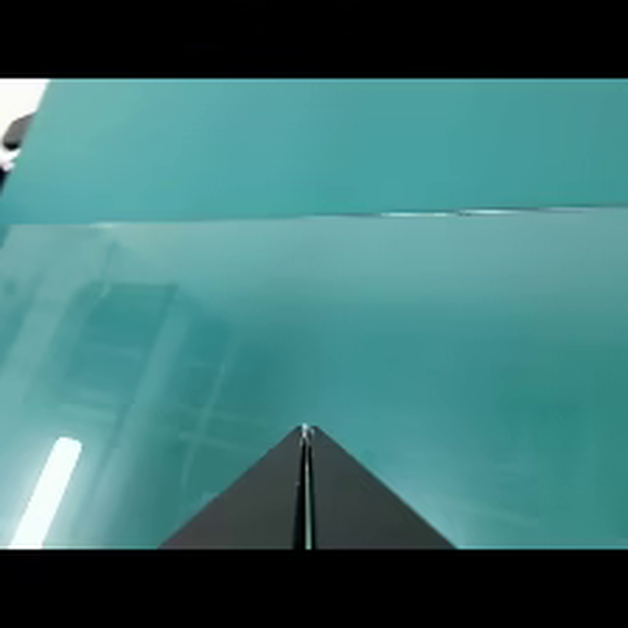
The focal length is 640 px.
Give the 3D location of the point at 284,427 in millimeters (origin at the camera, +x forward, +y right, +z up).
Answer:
(549, 10, -67)

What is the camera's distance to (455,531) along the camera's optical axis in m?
0.434

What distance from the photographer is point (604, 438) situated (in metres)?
0.414

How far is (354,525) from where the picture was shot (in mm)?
110

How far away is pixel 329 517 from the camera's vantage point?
0.398 feet

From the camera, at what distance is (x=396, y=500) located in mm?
121

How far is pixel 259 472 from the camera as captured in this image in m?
0.134

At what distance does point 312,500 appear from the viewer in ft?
0.440

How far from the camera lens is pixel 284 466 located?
0.137 m

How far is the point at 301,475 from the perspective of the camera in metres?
0.138
